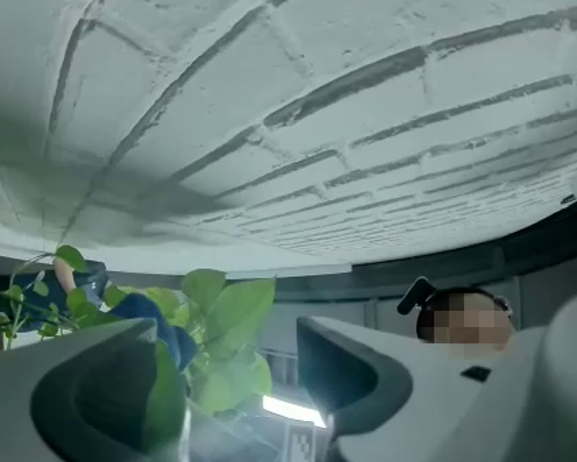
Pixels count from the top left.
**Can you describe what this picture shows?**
A wide, distorted view shows a pale brick surface above, a leafy green plant at the left, two pale gripper jaws with dark edges at the bottom, and a person with a blurred-out face at the right.

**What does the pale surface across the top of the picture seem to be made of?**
It seems to be made of bricks painted white or pale grey.

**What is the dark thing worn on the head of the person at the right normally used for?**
It looks like a headset, which is normally used for listening to sound.

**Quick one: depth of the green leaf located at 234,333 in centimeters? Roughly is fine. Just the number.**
37

